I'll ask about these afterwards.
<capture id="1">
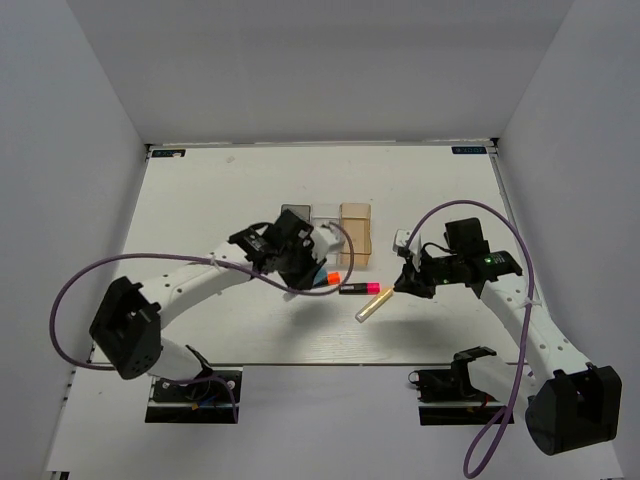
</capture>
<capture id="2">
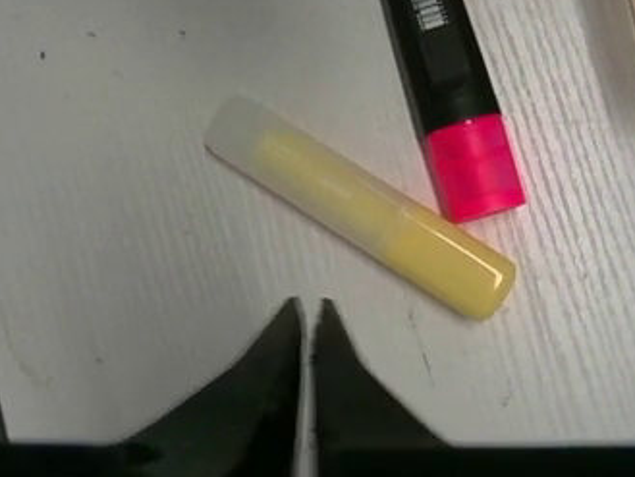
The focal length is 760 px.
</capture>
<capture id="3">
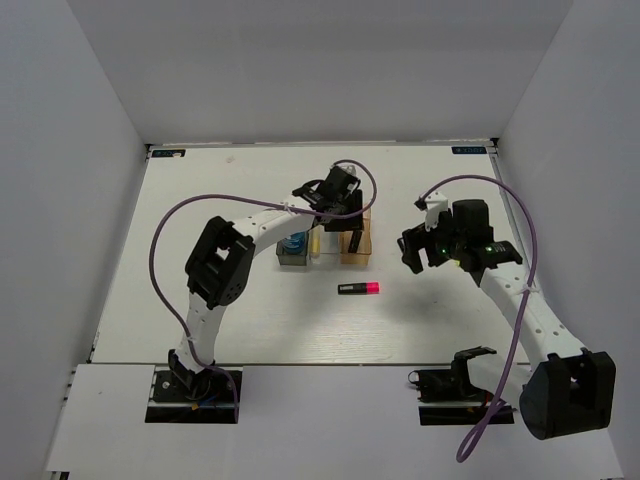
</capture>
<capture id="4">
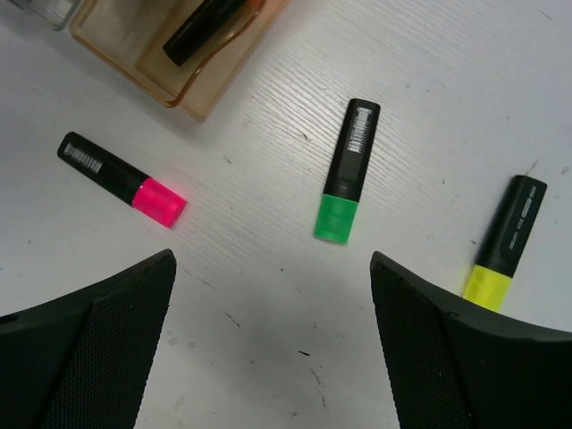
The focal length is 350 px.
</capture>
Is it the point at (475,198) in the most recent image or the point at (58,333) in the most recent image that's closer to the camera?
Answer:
Between the point at (475,198) in the most recent image and the point at (58,333) in the most recent image, the one closer to the camera is the point at (58,333) in the most recent image.
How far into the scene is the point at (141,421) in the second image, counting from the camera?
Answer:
Along the camera's viewing axis, the point at (141,421) in the second image is 27.6 centimeters out.
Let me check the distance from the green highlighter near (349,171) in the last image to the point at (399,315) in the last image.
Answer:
The green highlighter near (349,171) in the last image and the point at (399,315) in the last image sit about 15.6 centimeters from each other.
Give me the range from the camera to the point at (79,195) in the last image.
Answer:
Relative to the camera, the point at (79,195) in the last image sits at a depth of 27.7 centimeters.
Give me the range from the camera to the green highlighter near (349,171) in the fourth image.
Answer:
Relative to the camera, the green highlighter near (349,171) in the fourth image sits at a depth of 25.1 centimeters.
